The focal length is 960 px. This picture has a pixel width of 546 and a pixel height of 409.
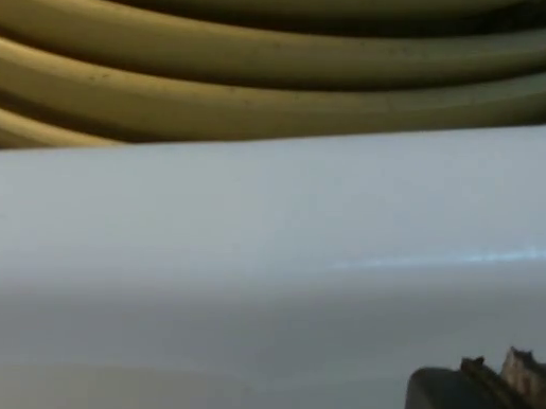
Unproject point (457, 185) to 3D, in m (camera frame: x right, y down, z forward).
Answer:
(0.021, -0.002, 0.113)

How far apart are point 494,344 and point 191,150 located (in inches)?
1.60

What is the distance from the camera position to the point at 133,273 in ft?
0.33

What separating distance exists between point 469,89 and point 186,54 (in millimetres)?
50

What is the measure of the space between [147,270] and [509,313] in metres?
0.04

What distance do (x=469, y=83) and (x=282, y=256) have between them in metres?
0.08

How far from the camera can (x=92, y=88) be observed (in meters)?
0.16

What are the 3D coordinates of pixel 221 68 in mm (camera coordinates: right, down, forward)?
(-9, -23, 162)

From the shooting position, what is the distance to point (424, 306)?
104 mm

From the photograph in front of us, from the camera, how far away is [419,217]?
0.11 meters

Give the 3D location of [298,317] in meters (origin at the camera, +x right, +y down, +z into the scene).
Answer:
(0.003, 0.012, 0.102)

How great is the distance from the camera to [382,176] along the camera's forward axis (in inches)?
4.48

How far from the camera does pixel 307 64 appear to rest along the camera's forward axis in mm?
160

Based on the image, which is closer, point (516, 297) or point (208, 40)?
point (516, 297)

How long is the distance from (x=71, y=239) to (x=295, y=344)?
0.03 meters

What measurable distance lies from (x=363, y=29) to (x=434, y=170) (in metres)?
0.05

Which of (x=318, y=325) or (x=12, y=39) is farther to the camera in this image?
(x=12, y=39)

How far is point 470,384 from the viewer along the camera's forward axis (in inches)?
4.42

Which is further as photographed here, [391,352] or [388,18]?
[388,18]

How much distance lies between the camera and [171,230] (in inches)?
4.13

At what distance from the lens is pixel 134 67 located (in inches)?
6.49
